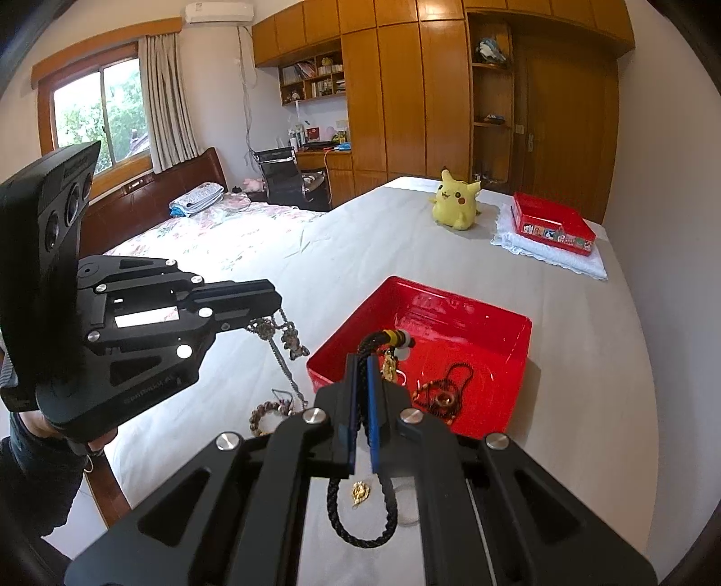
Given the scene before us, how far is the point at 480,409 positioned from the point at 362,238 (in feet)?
1.761

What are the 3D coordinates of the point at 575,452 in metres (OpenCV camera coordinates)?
(0.289, 0.212, 0.244)

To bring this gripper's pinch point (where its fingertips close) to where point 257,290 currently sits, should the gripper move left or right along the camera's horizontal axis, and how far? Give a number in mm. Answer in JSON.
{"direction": "left", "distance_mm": 62}

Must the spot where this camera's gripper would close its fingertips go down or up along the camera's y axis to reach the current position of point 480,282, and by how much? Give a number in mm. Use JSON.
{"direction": "up", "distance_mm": 65}

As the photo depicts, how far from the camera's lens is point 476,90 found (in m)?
1.658

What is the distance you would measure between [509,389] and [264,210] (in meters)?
2.081

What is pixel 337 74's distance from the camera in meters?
2.254

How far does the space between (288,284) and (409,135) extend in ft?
6.512

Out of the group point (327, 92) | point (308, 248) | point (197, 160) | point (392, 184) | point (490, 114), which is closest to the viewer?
point (308, 248)

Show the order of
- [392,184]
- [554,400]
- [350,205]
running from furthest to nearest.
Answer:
[392,184], [350,205], [554,400]

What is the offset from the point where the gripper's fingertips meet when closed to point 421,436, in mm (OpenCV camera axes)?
(16, 3, -59)

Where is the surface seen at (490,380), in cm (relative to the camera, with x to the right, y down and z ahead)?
(19.1, 12.5, 36.6)

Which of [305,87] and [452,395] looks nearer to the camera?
[452,395]

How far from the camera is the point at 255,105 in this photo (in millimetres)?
2487

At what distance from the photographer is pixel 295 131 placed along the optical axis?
2.901 meters

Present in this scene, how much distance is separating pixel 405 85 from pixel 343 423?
2.413 m

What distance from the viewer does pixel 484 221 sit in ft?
2.627

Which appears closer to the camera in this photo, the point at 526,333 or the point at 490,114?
the point at 526,333

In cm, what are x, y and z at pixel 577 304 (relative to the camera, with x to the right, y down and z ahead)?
(47.4, 1.8, 47.4)

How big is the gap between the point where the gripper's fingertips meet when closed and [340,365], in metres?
0.284

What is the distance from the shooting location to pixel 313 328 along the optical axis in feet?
1.584

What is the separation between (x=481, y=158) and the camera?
2.023 meters

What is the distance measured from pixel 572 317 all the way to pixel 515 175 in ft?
7.509

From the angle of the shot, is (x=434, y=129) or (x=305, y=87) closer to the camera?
(x=434, y=129)

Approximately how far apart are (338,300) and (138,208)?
7.951ft

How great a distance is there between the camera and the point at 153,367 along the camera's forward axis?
0.091 metres

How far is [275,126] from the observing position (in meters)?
2.819
